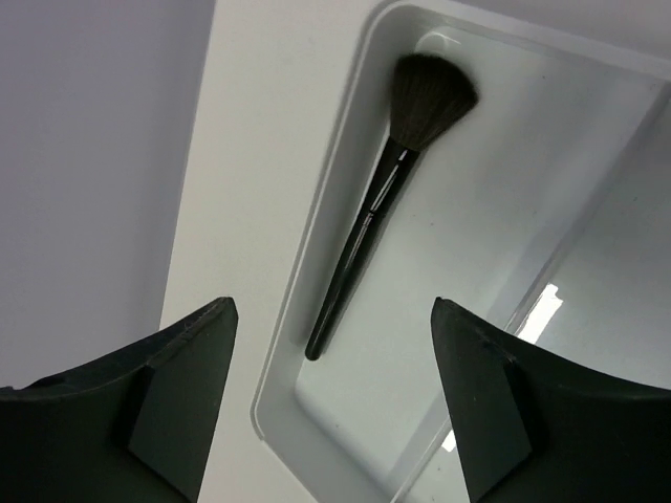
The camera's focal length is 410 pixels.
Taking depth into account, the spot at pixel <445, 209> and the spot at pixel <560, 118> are 6.1 cm apart.
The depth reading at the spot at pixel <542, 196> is 17.1 cm.
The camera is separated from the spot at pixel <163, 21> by 29.5 cm.
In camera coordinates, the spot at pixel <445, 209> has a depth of 20.0 cm.
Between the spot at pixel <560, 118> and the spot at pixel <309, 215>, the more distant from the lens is the spot at pixel <309, 215>.
